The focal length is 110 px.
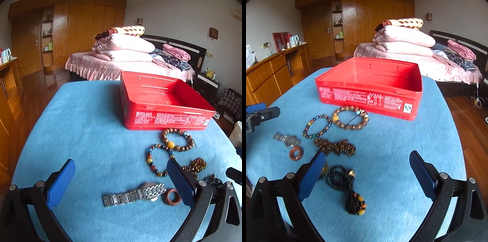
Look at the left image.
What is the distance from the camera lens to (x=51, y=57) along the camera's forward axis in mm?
2450

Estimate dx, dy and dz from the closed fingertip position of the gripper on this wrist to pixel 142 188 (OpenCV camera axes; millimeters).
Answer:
(32, 57, 16)

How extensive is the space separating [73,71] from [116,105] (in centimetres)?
184.4

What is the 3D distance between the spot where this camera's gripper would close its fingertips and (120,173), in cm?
5.8

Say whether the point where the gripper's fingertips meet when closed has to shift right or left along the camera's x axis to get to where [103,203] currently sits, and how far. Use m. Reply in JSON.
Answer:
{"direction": "left", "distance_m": 0.025}

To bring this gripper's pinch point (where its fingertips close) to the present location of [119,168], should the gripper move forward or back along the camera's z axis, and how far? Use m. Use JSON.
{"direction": "forward", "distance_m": 0.048}

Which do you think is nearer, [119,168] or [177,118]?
[119,168]

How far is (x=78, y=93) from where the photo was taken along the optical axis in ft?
1.20

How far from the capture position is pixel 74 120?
25.9cm

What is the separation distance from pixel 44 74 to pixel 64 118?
320.5 cm

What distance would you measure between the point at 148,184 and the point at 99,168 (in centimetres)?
8.1

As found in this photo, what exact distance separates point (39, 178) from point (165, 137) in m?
0.25

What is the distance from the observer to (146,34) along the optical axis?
2487mm

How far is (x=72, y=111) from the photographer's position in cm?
28.4

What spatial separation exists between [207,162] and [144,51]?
140.2 cm

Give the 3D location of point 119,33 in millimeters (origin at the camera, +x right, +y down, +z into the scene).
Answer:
(-12, -900, 920)

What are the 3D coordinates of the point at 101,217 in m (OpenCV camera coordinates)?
(-0.027, 0.128, 0.110)

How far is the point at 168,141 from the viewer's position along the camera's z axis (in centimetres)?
21.8

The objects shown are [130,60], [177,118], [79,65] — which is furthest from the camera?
[79,65]

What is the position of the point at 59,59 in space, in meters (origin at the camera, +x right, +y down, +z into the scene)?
(-1.698, -1.754, 2.538)

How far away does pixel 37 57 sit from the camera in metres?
2.37

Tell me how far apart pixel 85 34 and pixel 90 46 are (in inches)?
17.91

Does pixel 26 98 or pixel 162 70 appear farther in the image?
pixel 26 98

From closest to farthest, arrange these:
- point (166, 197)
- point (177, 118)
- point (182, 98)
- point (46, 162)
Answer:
1. point (166, 197)
2. point (46, 162)
3. point (177, 118)
4. point (182, 98)

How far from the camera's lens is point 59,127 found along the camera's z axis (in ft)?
0.77

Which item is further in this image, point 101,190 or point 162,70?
point 162,70

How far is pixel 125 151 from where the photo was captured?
0.671 feet
